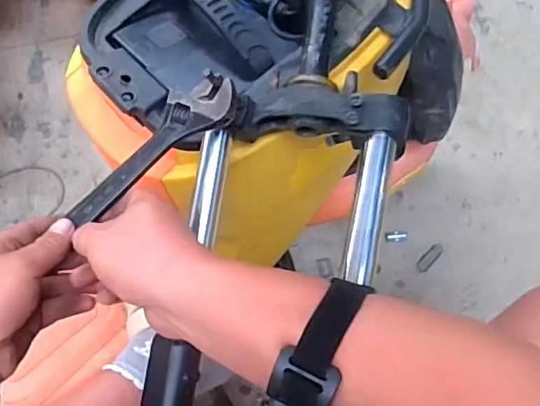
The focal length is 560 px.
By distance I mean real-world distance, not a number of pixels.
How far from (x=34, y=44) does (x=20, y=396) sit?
968 millimetres

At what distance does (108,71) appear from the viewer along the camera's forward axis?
54.4 cm

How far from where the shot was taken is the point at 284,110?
1.569 feet

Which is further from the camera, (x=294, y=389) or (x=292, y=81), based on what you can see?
(x=292, y=81)

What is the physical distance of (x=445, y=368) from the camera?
27.9 cm

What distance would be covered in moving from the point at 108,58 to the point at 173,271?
1.008 ft

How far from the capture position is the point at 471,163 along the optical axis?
1.22 meters

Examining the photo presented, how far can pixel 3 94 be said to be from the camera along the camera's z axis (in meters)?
1.36

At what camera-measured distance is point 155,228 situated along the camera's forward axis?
1.148 ft

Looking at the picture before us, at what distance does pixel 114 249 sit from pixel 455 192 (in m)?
0.96

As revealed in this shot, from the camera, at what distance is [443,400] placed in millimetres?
275

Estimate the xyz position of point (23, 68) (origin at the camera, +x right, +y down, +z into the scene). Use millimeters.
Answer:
(-613, -333, 1382)

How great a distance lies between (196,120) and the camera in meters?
0.43

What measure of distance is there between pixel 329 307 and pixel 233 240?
1.137 feet

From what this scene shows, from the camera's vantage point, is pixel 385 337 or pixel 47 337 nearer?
pixel 385 337

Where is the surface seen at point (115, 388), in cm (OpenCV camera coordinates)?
(-16.3, 19.6, 58.7)

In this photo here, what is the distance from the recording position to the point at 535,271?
3.600ft

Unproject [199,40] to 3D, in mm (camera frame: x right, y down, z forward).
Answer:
(-76, -174, 596)

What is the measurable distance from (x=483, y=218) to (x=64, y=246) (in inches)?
37.36

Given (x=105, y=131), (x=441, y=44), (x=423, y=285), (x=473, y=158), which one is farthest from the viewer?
(x=473, y=158)

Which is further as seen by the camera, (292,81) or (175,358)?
(292,81)

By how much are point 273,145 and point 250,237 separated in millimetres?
153

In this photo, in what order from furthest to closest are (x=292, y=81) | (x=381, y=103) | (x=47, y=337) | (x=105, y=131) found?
(x=47, y=337)
(x=105, y=131)
(x=292, y=81)
(x=381, y=103)
